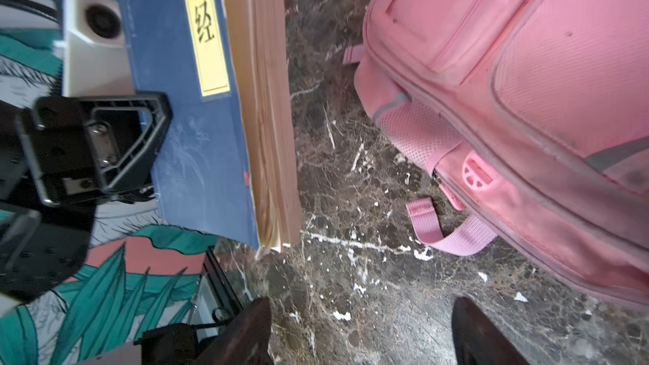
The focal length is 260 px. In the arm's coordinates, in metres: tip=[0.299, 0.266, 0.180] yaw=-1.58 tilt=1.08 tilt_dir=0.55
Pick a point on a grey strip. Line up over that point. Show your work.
Grey strip: pixel (607, 157)
Where the gripper would land: (500, 288)
Gap right in the picture ≈ 0.082 m
Gap up in the picture ≈ 0.062 m
Picture right, in the arm's axes = (cos(yaw), sin(yaw)) = (cos(-1.58), sin(-1.58)) = (-0.009, -1.000)
Picture up, in the arm's axes = (-sin(yaw), cos(yaw)) = (1.000, -0.009)
Move = gap right × picture right + gap up × picture up = 0.082 × (-0.009, -1.000) + 0.062 × (1.000, -0.009) = (0.061, -0.083) m
Goal = tip + move = (0.299, 0.266) + (0.061, -0.083) = (0.360, 0.183) m
Length of the move = √(0.061² + (-0.083)²) = 0.103 m
Lined up before the move (within 0.02 m)? 0.103 ≥ 0.02, so no
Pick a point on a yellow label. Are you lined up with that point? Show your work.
Yellow label: pixel (198, 18)
Where the gripper would land: (500, 288)
Gap right in the picture ≈ -0.050 m
Gap up in the picture ≈ 0.127 m
Picture right, in the arm's axes = (cos(yaw), sin(yaw)) = (cos(-1.58), sin(-1.58)) = (-0.009, -1.000)
Picture up, in the arm's axes = (-sin(yaw), cos(yaw)) = (1.000, -0.009)
Move = gap right × picture right + gap up × picture up = -0.050 × (-0.009, -1.000) + 0.127 × (1.000, -0.009) = (0.127, 0.049) m
Goal = tip + move = (0.299, 0.266) + (0.127, 0.049) = (0.426, 0.315) m
Length of the move = √(0.127² + 0.049²) = 0.136 m
Lined up (within 0.02 m)? 0.136 ≥ 0.02, so no
